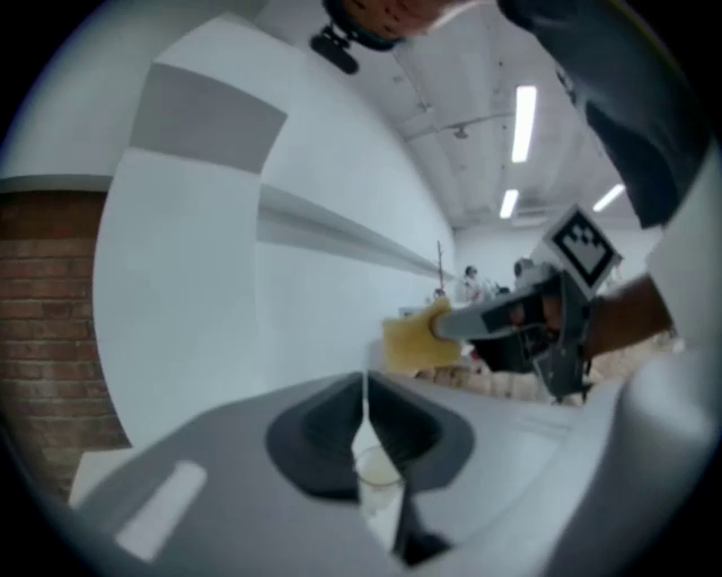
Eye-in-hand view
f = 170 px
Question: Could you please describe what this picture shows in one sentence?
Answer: It is a fisheye view of a white-walled room with a brick section on the left, where a hand-held device with a square black-and-white marker is next to a yellow object above a grey surface.

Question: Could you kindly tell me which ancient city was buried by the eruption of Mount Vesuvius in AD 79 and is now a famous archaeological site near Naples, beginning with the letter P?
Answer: Pompeii

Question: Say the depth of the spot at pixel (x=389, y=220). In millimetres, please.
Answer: Approximately 1162 mm.

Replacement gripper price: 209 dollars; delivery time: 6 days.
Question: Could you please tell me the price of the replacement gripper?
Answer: 209 dollars

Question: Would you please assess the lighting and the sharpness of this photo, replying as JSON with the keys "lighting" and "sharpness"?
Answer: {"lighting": "bright indoor light, with ceiling strip lights visible", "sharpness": "soft and somewhat blurry"}

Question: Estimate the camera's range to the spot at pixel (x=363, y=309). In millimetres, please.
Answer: That's 1120 mm.

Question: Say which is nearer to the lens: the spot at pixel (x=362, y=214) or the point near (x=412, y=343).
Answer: Going with the point near (x=412, y=343).

